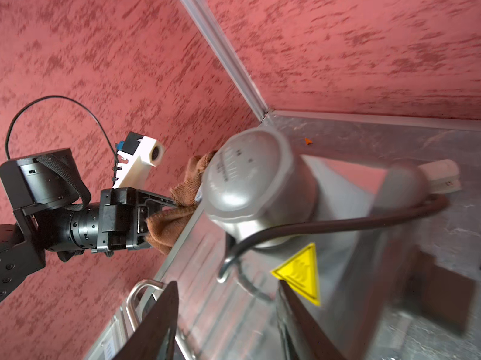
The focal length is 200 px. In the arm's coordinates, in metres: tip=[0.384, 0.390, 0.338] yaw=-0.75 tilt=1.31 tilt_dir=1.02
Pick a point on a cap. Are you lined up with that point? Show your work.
Cap: pixel (251, 189)
Where the gripper would land if lowered vertically: (271, 316)
Error right in the picture: about 0.020 m, after correcting for the viewing angle (in raw pixels, the point is left of the landing spot)
Error up in the picture: about 0.049 m
Picture right, in the arm's axes = (cos(yaw), sin(yaw)) = (cos(-0.75), sin(-0.75)) = (0.732, -0.682)
Picture up, in the arm's axes = (-sin(yaw), cos(yaw)) = (0.682, 0.732)
Move = error right * picture right + error up * picture up = 0.020 * (0.732, -0.682) + 0.049 * (0.682, 0.732) = (0.048, 0.022) m
Target = tip + move = (0.384, 0.390) + (0.048, 0.022) = (0.432, 0.412) m
Length of the move = sqrt(0.048^2 + 0.022^2) = 0.053 m
Lined up (within 0.02 m)? 0.053 >= 0.02, so no
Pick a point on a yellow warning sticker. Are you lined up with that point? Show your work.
Yellow warning sticker: pixel (302, 274)
Where the gripper would land if lowered vertically: (271, 316)
Error right in the picture: about 0.024 m
Error up in the picture: about 0.017 m
Picture right, in the arm's axes = (cos(yaw), sin(yaw)) = (cos(-0.75), sin(-0.75)) = (0.732, -0.682)
Picture up, in the arm's axes = (-sin(yaw), cos(yaw)) = (0.682, 0.732)
Move = error right * picture right + error up * picture up = 0.024 * (0.732, -0.682) + 0.017 * (0.682, 0.732) = (0.029, -0.004) m
Target = tip + move = (0.384, 0.390) + (0.029, -0.004) = (0.413, 0.386) m
Length of the move = sqrt(0.029^2 + (-0.004)^2) = 0.029 m
Lined up (within 0.02 m)? 0.029 >= 0.02, so no
